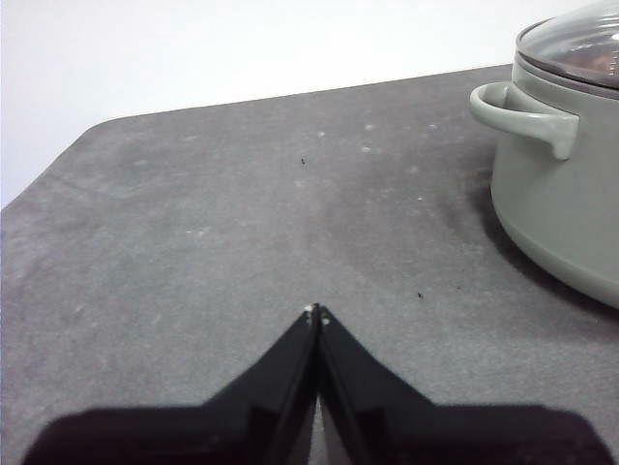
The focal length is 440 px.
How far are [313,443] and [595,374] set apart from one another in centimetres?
15.5

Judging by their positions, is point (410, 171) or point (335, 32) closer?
point (410, 171)

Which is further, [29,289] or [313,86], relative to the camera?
[313,86]

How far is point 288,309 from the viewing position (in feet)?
1.007

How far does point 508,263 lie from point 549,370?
0.315ft

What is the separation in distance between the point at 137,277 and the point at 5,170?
0.595 meters

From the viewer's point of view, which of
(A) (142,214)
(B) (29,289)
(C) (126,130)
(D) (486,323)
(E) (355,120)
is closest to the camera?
(D) (486,323)

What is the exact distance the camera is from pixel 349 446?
0.262 ft

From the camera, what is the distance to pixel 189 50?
0.705 metres

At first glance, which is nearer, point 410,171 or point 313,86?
point 410,171

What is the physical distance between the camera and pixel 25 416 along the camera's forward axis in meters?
0.259

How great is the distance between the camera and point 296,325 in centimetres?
11.7

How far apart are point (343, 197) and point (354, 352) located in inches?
13.29

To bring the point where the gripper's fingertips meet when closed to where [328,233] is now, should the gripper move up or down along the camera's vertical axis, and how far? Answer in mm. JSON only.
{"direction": "up", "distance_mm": 26}

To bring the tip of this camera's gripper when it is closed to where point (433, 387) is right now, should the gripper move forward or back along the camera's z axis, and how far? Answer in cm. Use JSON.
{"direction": "forward", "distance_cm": 10.9}

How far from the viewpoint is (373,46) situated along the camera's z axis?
72.6cm

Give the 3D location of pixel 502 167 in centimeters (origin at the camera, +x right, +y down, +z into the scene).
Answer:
(12.9, -4.6, 30.6)

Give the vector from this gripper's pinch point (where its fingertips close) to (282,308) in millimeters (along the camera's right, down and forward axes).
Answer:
(-24, 26, 176)

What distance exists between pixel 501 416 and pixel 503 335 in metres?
0.232

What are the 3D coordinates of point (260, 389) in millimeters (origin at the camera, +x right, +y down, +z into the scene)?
(-11, 30, 84)

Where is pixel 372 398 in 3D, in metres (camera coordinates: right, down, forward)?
(0.010, 0.030, 0.080)

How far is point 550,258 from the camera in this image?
0.271 meters

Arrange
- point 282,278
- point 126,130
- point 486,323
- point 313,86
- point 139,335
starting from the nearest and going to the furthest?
point 486,323, point 139,335, point 282,278, point 126,130, point 313,86

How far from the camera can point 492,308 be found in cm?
28.6

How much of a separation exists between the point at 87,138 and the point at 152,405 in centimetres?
55.9

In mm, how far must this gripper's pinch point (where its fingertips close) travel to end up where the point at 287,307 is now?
179

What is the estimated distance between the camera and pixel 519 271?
0.312 meters
